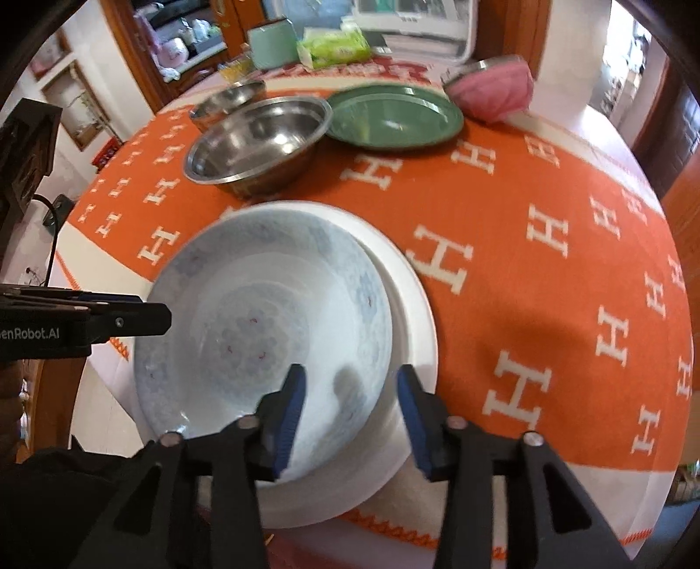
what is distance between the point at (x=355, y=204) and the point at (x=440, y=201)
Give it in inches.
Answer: They're about 2.9 in apart.
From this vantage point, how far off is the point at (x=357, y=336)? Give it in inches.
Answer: Maybe 6.2 in.
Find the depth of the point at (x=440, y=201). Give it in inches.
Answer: Looks like 8.1 in.
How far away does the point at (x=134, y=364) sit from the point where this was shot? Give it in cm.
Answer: Depth: 13.9 cm.
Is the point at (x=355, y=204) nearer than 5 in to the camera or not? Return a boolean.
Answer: false
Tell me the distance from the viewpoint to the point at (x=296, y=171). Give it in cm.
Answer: About 21.4 cm.
